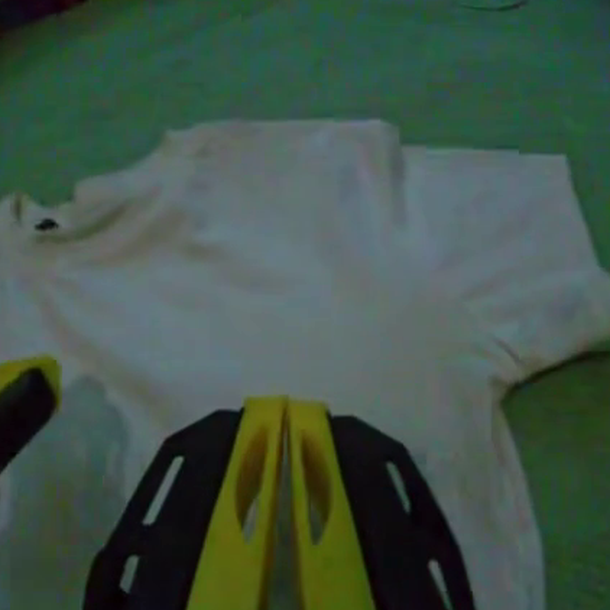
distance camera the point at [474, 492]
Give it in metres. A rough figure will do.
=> 0.22
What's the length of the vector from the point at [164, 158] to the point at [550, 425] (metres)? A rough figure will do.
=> 0.44
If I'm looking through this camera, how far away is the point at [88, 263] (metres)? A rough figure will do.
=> 0.37
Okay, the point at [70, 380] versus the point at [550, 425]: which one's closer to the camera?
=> point at [550, 425]
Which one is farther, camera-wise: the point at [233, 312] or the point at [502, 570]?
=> point at [233, 312]
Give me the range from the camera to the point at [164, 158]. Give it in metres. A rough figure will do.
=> 0.43
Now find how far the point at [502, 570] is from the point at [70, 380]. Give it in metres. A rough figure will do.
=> 0.35
